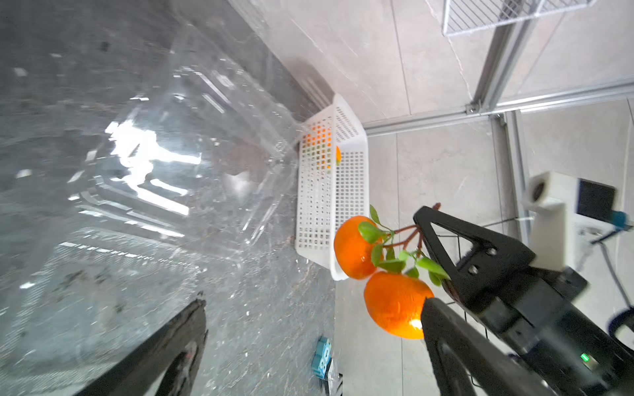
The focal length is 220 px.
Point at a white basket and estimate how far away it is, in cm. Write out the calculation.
Position in the image: (324, 209)
Endpoints: (330, 270), (338, 94)
Span in pixels = √((338 − 330)² + (270 − 94)²) = 176 px
True span ≈ 32.0 cm
Depth = focal length × true span ÷ span in pixels = 220 × 32.0 ÷ 176 = 40.0 cm
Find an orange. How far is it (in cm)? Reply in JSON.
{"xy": [395, 294], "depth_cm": 18.4}
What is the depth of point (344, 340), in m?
0.699
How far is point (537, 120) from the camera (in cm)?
55.6
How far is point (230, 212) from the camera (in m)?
0.325
